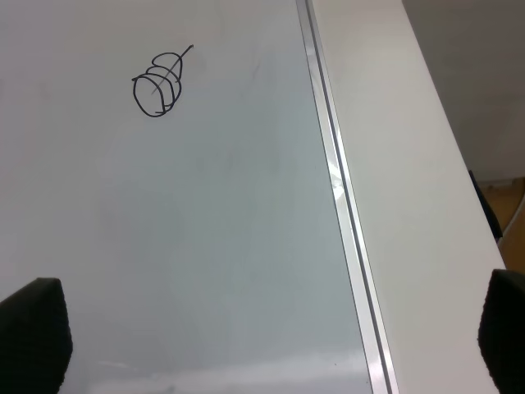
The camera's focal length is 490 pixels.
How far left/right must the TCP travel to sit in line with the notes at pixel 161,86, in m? left: 0.098
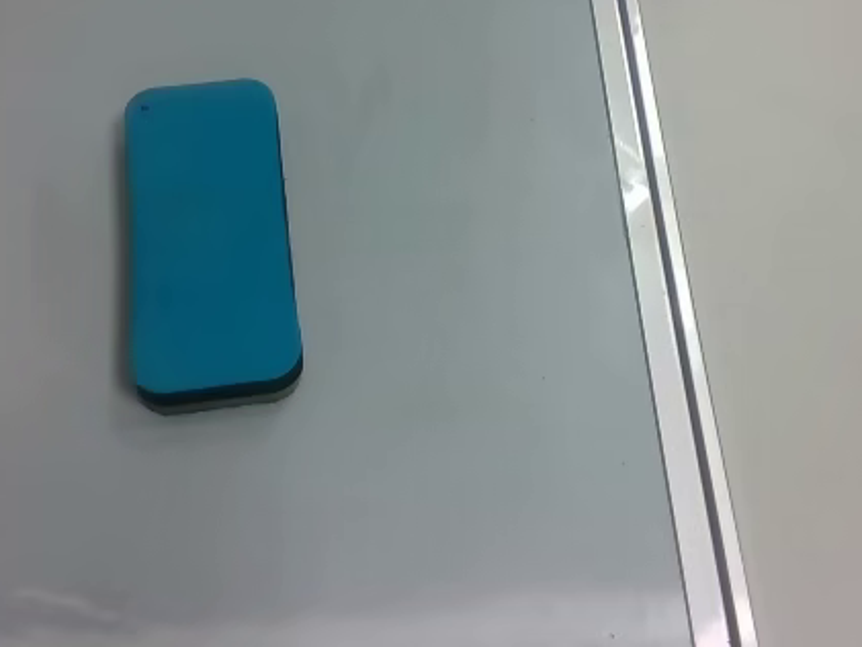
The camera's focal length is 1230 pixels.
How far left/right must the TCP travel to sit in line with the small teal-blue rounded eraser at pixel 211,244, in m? left: 0.060
